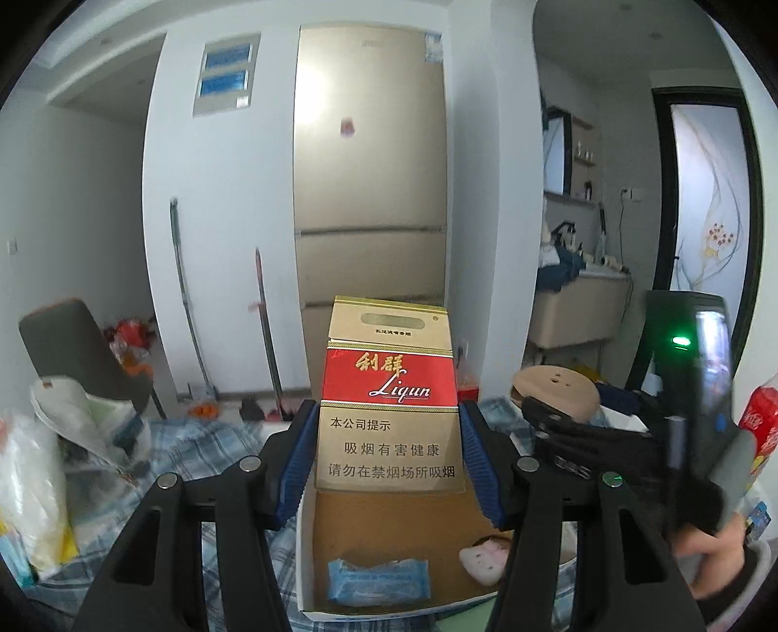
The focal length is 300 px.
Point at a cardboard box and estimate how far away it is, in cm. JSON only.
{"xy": [387, 417], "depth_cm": 11.0}
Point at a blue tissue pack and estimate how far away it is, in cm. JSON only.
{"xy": [395, 582], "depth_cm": 17.2}
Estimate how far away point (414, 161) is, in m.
0.887
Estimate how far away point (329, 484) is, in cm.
9.6
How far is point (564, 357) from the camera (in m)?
2.026
